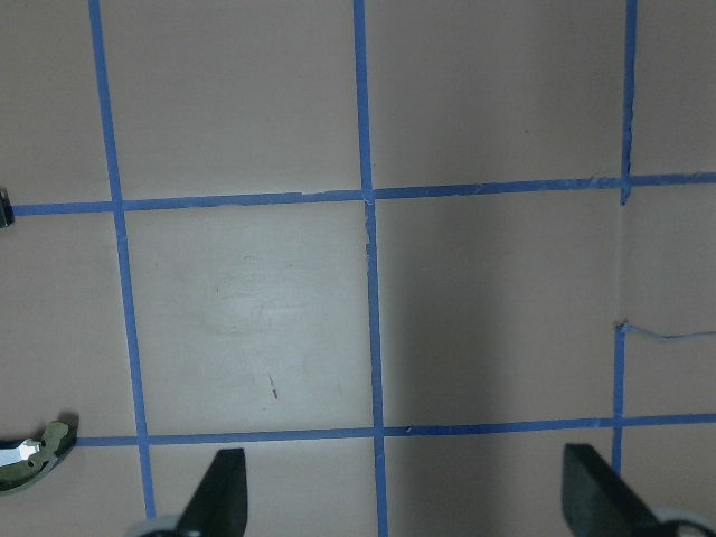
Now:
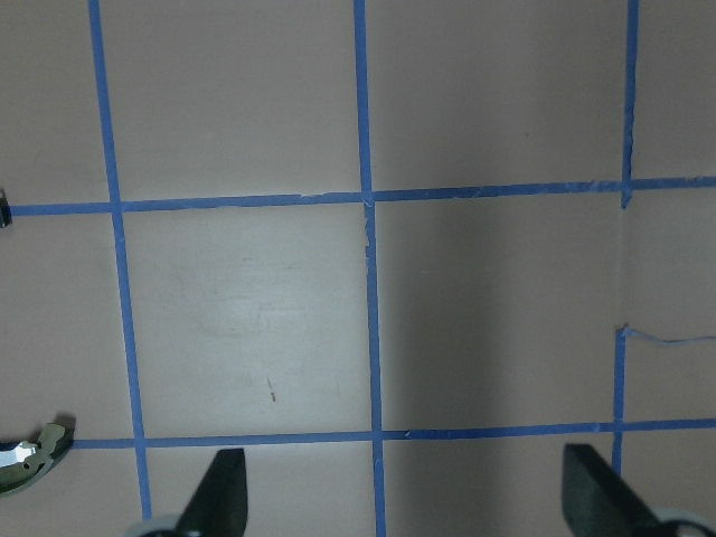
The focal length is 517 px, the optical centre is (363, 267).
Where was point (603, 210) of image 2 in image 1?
[602, 207]
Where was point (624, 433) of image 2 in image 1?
[624, 428]
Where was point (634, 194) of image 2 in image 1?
[633, 190]
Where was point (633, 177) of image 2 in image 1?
[632, 173]
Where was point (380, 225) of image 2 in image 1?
[381, 223]
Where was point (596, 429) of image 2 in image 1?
[596, 424]
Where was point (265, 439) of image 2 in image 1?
[267, 436]
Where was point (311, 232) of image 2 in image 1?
[312, 230]
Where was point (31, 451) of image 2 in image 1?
[36, 449]
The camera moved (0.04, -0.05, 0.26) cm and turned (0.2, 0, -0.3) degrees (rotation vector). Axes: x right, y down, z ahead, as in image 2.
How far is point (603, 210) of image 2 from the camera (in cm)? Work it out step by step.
Match in image 1: (602, 207)
Lens distortion: small
With the camera's turn undone = (602, 207) rotated by (-0.2, 0, 0.3) degrees = (602, 210)
Shift in x = 602 - 603 = -1 px, too small to triangulate
Depth: about 48.8 cm
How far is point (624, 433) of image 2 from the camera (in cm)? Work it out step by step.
Match in image 1: (624, 428)
Lens distortion: small
With the camera's turn undone = (624, 428) rotated by (-0.2, 0, 0.3) degrees = (623, 431)
Shift in y = 431 - 433 = -2 px, too small to triangulate
Depth: about 52.2 cm
